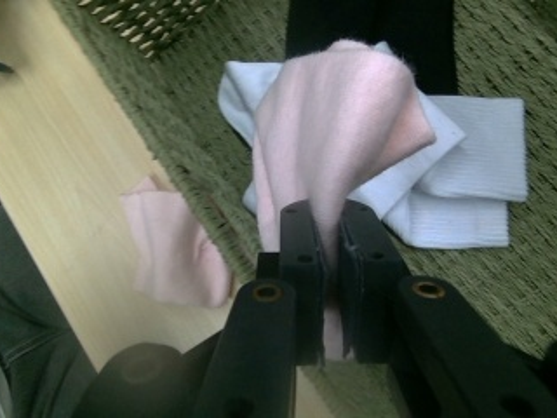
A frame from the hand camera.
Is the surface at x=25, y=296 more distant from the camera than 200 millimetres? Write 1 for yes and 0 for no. 1
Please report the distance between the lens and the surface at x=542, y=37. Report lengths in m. 0.251 metres.
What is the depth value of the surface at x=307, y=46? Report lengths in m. 0.283 metres.
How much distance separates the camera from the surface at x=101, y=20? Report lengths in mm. 252 millimetres.
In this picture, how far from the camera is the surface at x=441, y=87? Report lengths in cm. 26.1 centimetres.
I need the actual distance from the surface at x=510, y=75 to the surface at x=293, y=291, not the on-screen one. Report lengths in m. 0.264 metres.
